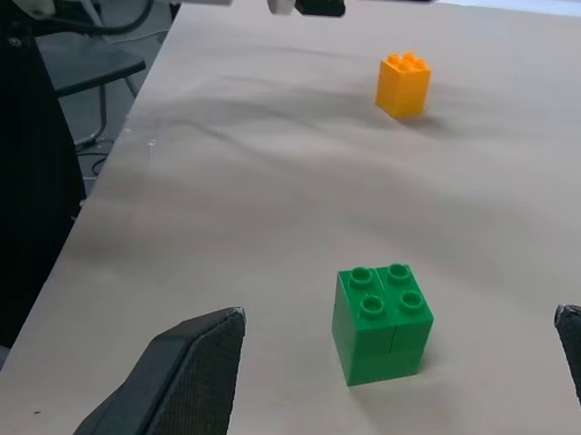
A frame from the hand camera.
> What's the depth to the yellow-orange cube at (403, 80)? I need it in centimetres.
I'd say 33.8 centimetres.
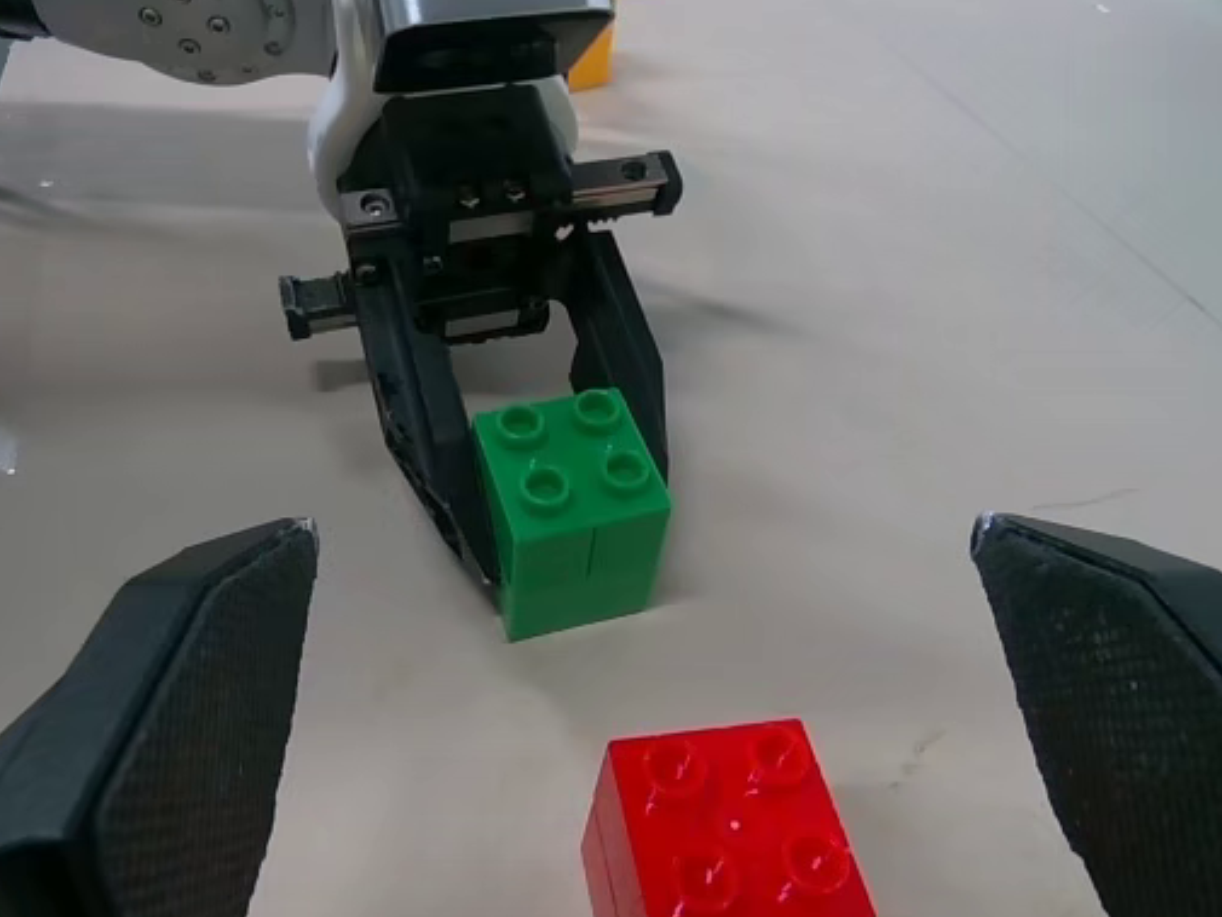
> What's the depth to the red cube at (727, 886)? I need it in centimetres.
I'd say 12.1 centimetres.
